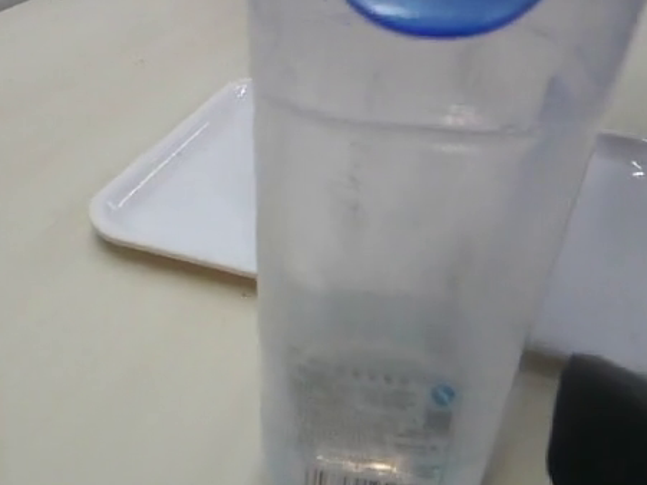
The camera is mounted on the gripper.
The point at 459,154 has a depth from the camera of 13 centimetres.
The point at 458,52 has a depth from the camera of 12 centimetres.
From the lens, the point at 482,280 is about 14 centimetres away.
The point at 464,312 lies at roughly 15 centimetres from the camera.
A string stretched from the point at 464,312 to the point at 495,88 would measure 5 centimetres.
